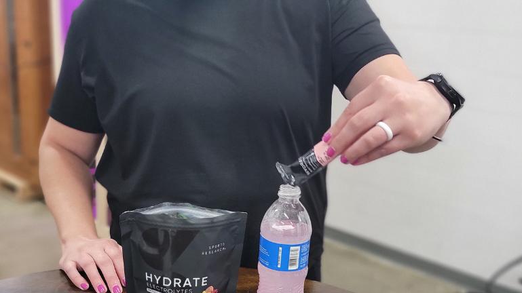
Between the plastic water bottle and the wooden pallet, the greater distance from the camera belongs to the wooden pallet.
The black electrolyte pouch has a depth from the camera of 997 mm.
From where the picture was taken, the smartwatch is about 1042 mm away.
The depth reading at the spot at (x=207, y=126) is 1191 mm.
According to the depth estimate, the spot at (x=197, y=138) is 1196 mm from the camera.
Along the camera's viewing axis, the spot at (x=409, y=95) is 996 mm out.
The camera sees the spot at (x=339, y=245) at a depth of 2947 mm.
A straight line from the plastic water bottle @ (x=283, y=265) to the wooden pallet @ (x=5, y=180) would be 2634 mm long.
